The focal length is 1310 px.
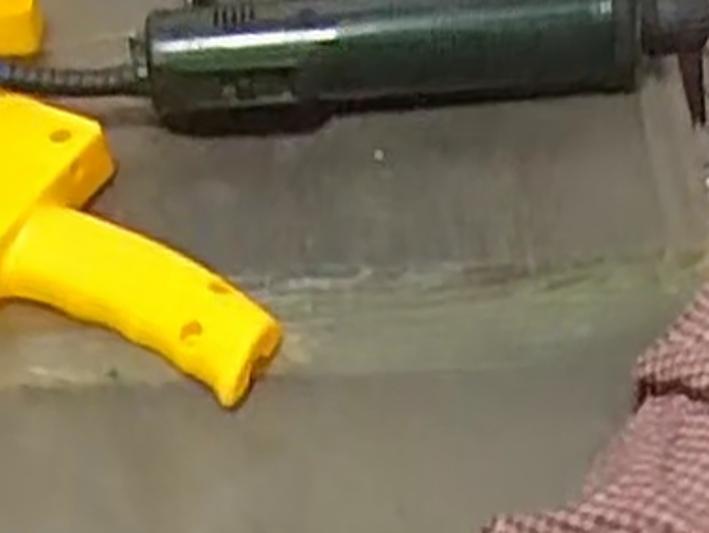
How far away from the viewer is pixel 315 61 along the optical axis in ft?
1.582

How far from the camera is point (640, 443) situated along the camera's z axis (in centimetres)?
35.0

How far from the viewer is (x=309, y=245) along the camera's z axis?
1.509ft

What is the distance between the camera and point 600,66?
492mm

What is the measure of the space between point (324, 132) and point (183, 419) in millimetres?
129

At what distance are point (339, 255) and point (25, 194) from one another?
0.363 ft

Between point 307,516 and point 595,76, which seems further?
point 595,76

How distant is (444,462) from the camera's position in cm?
40.1

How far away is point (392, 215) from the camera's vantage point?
1.548 feet

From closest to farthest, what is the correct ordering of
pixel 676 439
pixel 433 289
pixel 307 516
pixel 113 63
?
pixel 676 439 → pixel 307 516 → pixel 433 289 → pixel 113 63

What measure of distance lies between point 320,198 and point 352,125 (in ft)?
0.116

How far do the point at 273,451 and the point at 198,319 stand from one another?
0.048 m

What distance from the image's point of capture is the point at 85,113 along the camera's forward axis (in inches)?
19.02

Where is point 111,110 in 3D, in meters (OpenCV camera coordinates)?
(-0.090, -0.058, 0.493)

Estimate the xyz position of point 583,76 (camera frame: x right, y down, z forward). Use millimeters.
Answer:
(88, -73, 494)

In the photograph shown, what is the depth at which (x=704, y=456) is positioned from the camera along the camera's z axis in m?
0.328

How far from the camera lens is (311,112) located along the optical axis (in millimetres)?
487

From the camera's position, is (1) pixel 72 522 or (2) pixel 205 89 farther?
(2) pixel 205 89

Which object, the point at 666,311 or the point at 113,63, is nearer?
the point at 666,311

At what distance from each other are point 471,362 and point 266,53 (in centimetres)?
14.0

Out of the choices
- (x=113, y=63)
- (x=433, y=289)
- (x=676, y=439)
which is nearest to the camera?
(x=676, y=439)

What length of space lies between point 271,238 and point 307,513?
0.108 metres

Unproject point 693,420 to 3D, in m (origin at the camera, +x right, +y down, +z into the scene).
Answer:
(0.090, 0.041, 0.343)
